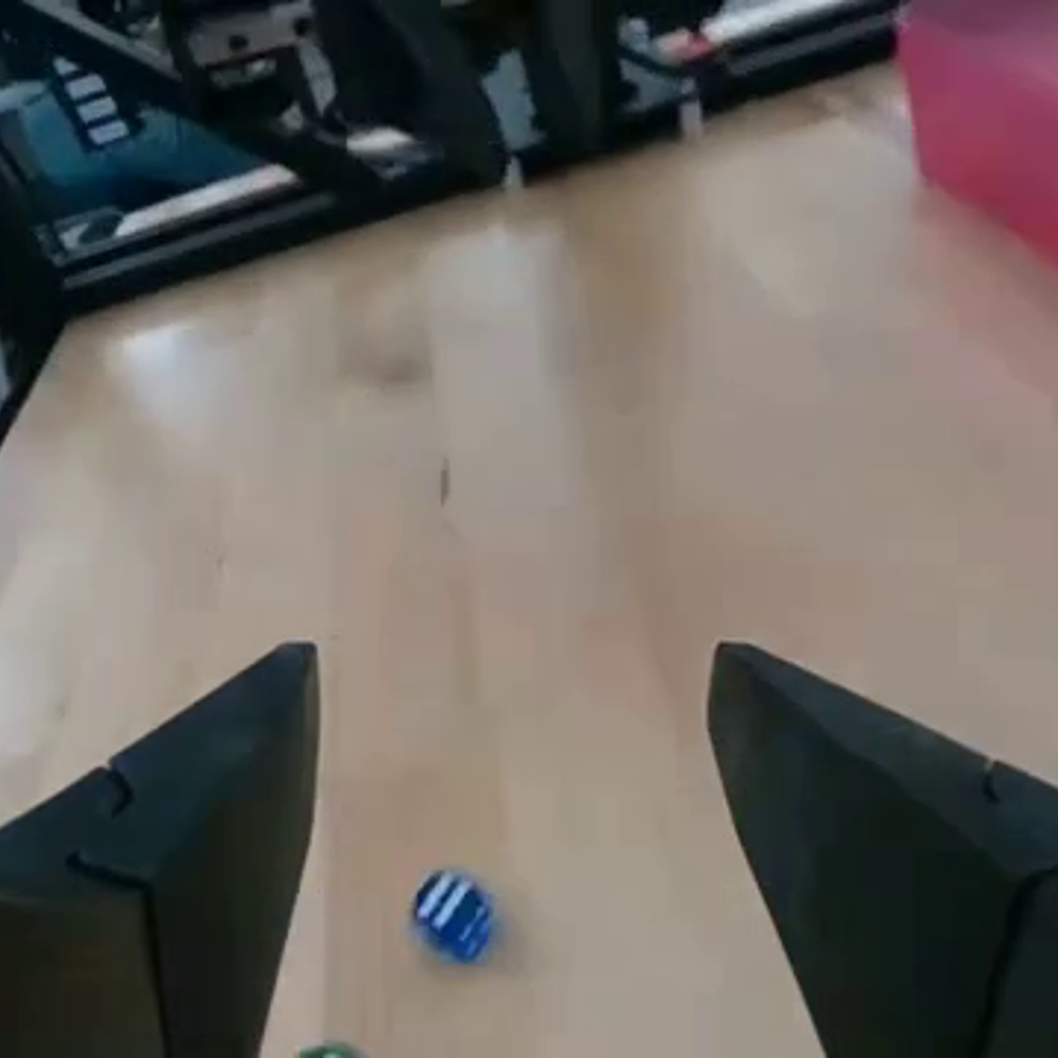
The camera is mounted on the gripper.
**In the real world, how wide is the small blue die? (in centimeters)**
1.7 centimetres

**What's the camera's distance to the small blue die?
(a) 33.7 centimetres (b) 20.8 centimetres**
(b) 20.8 centimetres

